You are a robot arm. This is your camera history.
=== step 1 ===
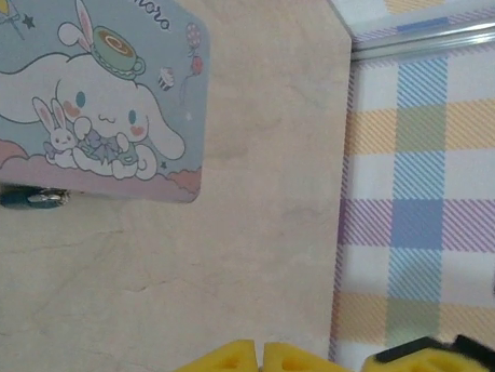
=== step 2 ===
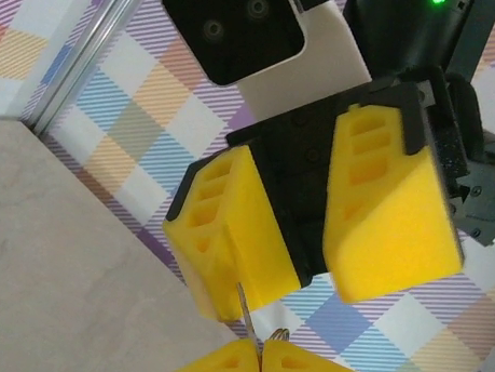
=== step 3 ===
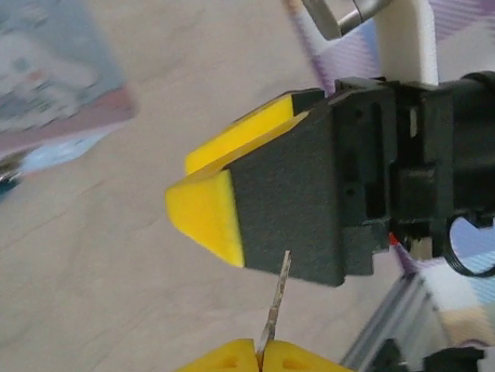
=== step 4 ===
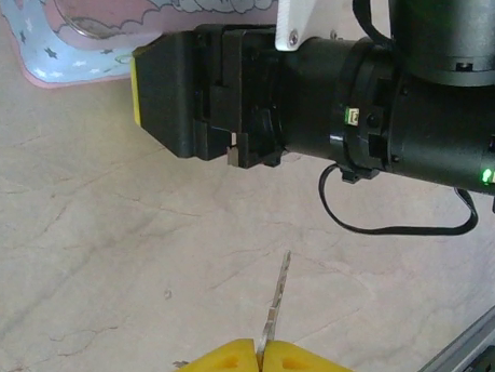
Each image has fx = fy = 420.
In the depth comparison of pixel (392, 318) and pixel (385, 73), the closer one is pixel (385, 73).
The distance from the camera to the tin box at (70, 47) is 189 mm.
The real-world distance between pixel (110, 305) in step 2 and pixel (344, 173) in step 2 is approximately 547 mm.
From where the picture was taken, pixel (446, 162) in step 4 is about 152 mm away.
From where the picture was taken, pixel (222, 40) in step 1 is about 451 mm away.
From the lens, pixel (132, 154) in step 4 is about 264 mm away.
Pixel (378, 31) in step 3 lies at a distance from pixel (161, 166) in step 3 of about 263 mm.
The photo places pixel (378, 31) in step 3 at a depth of 171 mm.
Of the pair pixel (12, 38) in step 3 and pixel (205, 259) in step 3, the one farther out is pixel (205, 259) in step 3.
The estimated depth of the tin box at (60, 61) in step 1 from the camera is 209 mm.
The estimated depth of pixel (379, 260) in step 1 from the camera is 759 mm.
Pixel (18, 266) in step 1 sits 263 mm from the camera.
